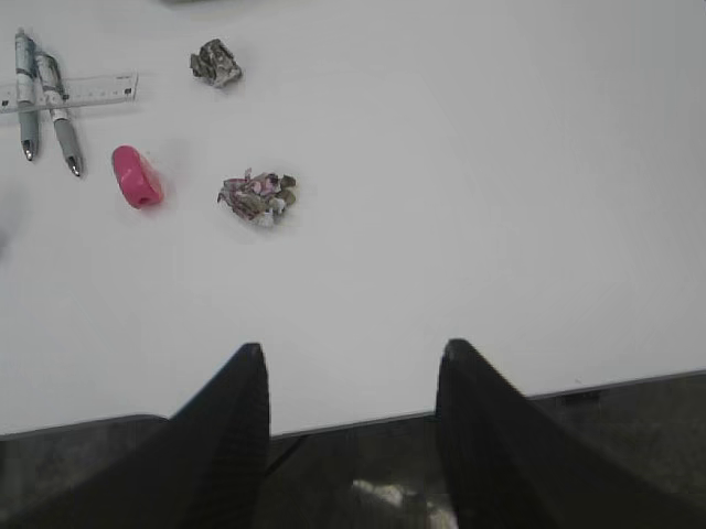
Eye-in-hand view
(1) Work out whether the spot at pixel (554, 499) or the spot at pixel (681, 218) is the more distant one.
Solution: the spot at pixel (681, 218)
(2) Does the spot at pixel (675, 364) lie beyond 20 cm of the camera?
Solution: yes
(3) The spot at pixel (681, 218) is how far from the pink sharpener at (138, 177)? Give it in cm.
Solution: about 35.2 cm
